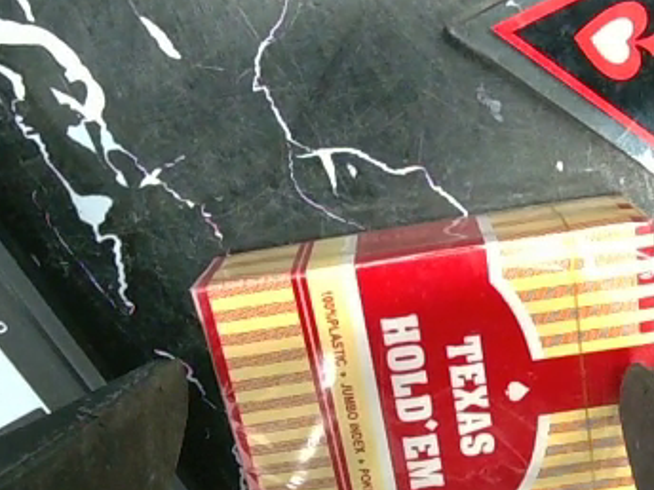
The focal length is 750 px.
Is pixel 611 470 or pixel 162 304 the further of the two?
pixel 162 304

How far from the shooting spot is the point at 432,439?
0.154m

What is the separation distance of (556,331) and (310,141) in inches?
2.52

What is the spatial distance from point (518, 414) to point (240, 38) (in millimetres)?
95

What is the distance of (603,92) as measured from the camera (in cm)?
14.4

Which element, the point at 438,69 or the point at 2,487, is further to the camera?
the point at 438,69

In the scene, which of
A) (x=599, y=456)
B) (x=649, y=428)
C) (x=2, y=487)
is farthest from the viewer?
(x=599, y=456)

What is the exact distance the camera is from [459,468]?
0.155 m

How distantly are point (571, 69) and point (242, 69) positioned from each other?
66 mm

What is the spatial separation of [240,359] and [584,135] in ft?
0.279

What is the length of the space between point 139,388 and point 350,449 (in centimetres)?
4.9

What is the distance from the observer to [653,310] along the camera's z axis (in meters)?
0.142

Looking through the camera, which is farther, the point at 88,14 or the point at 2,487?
the point at 88,14

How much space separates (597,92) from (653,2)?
0.019 metres

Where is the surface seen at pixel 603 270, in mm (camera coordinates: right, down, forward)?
(54, 5, 140)

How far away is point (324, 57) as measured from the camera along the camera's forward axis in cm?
15.4

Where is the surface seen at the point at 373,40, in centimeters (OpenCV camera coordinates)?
(1.0, -4.1, 15.2)

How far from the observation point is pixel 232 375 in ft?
0.502

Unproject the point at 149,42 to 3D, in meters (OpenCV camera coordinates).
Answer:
(-0.035, -0.040, 0.157)

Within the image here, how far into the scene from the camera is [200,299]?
149mm

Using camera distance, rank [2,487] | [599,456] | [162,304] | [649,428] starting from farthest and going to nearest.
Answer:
[162,304] > [599,456] > [649,428] > [2,487]

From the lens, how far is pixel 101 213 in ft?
0.552

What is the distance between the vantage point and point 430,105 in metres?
0.155
